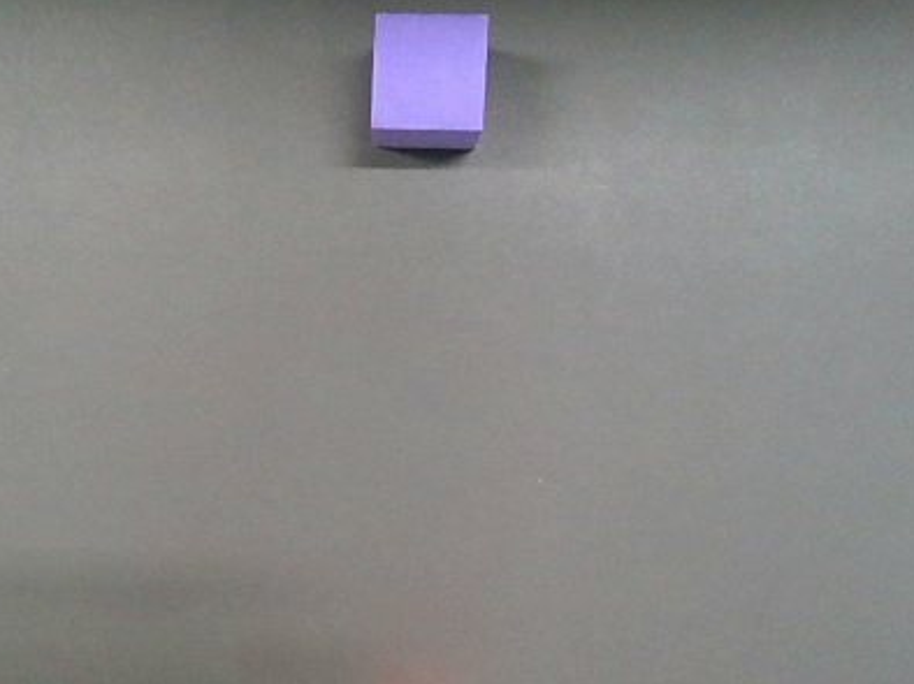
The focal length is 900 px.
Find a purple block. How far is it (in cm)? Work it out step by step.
Pixel: (430, 75)
Endpoints: (372, 78), (485, 83)
Size in the image = √((485 − 372)² + (83 − 78)²) = 113 px
Physical size ≈ 6.1 cm
Depth = focal length × physical size / size in the image = 900 × 6.1 / 113 = 48.6 cm
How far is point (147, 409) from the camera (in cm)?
58.3
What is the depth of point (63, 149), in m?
0.560
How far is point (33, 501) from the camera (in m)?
0.599
